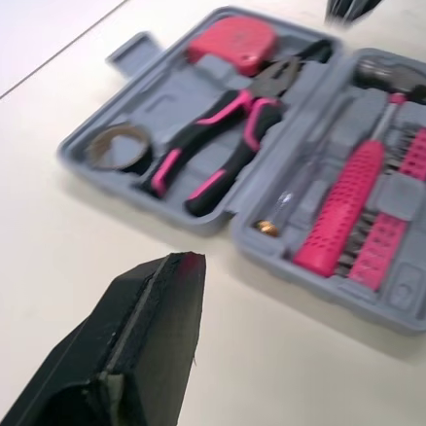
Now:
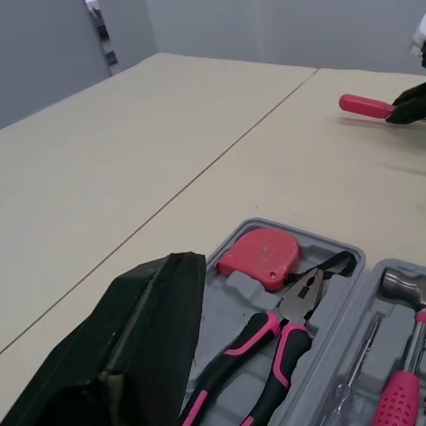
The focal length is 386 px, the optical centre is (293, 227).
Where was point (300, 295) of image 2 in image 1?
[273, 76]
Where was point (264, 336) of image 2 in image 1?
[235, 109]
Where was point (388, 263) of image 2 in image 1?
[366, 52]
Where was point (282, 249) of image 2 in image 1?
[257, 36]
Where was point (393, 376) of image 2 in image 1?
[360, 145]
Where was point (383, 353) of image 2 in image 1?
[352, 126]
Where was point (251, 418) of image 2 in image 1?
[222, 170]
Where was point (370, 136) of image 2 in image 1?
out of view
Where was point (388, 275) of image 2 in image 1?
[365, 63]
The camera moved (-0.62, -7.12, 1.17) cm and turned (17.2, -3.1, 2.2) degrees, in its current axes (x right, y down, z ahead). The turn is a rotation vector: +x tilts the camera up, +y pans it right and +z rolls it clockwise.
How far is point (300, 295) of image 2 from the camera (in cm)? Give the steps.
Match in image 1: (273, 76)
Lens distortion: small
With the camera's turn undone = (273, 76) rotated by (-17.2, 3.1, -2.2) degrees = (291, 199)
Disparity in y = 199 - 295 = -96 px
Pixels from centre = 199 - 227 = -28 px
Depth = (focal length × move down - pixels from centre × move ahead) / disparity = (386 × (-7.12) - (-28) × 1.17) / (-96) = (-2748.32 - (-32.76)) / (-96) = -2715.56 / (-96) = 28.3 cm
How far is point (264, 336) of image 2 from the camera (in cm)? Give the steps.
Match in image 1: (235, 109)
Lens distortion: small
With the camera's turn undone = (235, 109) rotated by (-17.2, 3.1, -2.2) degrees = (256, 231)
Disparity in y = 231 - 336 = -105 px
Pixels from centre = 231 - 227 = 4 px
Depth = (focal length × move down - pixels from centre × move ahead) / disparity = (386 × (-7.12) - 4 × 1.17) / (-105) = (-2748.32 - 4.68) / (-105) = -2753 / (-105) = 26.2 cm
